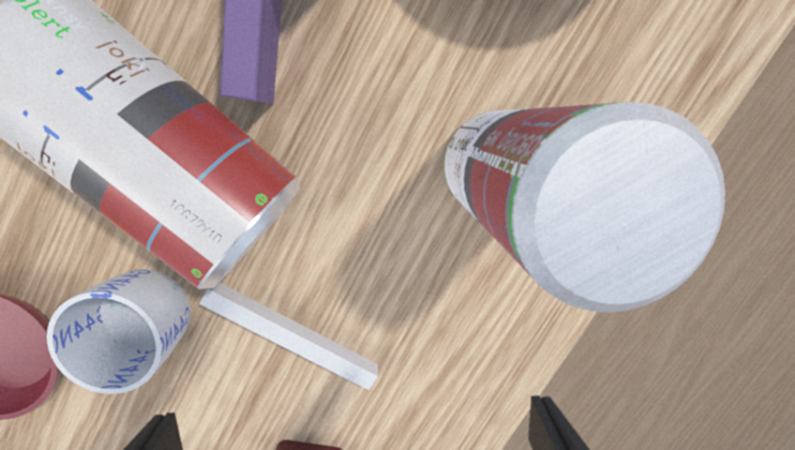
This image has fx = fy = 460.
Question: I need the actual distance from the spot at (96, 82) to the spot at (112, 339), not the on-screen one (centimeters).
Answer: 14.6 cm

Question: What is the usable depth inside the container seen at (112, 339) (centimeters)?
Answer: 3.4 cm

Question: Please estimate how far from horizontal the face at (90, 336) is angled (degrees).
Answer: 86 degrees

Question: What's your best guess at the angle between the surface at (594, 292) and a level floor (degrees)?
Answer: 0 degrees

